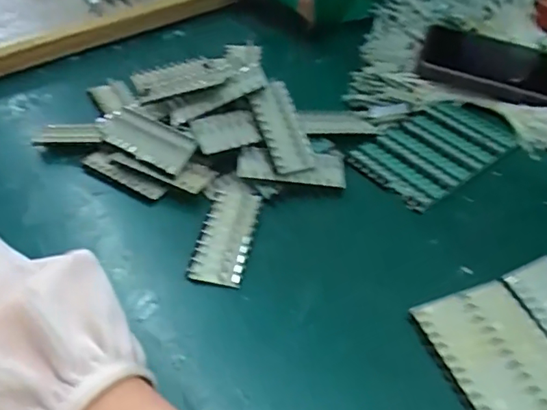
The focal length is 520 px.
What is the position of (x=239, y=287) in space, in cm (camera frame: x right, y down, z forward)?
(-2.2, 5.3, 33.9)

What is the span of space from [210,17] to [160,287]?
0.410 m

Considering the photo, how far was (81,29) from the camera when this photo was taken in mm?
557

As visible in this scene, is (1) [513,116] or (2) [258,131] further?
(1) [513,116]

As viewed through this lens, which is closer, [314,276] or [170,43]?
[314,276]

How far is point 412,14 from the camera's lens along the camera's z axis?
531 millimetres

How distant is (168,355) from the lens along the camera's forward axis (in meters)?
0.307

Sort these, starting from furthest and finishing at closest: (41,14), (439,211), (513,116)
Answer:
(41,14) → (513,116) → (439,211)

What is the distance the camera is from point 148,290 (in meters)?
0.342

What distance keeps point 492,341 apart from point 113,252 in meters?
0.253

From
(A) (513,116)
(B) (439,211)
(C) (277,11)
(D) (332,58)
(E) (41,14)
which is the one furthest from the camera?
(E) (41,14)

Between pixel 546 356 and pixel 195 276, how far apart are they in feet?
0.709

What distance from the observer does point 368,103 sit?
47.3 centimetres

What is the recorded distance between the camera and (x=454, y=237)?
0.369 metres

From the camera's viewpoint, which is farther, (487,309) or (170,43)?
(170,43)

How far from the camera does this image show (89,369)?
239 mm

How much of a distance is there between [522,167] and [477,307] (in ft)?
0.538

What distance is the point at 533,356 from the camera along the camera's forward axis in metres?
0.298

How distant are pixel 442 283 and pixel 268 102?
18.8 centimetres

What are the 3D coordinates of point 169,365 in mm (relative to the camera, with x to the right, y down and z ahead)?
(-61, 93, 303)

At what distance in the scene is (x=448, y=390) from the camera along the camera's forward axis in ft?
0.945

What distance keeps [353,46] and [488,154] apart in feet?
0.687

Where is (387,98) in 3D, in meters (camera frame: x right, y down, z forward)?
(0.102, -0.095, 0.465)
